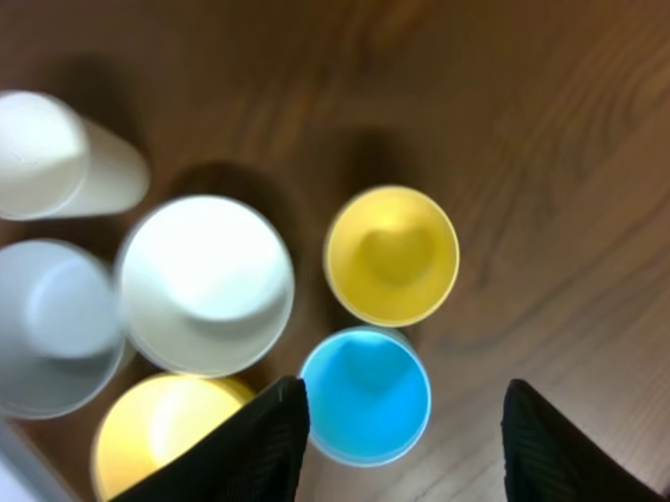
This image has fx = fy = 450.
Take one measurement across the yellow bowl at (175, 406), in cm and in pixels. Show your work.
Real size ~ 10.3 cm
Opposite edges: (92, 463), (219, 379)
Size in pixels = sqrt((219 - 92)**2 + (463 - 379)**2) = 152 px
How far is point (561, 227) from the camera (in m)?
0.333
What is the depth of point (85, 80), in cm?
35.2
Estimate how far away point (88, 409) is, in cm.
35.1
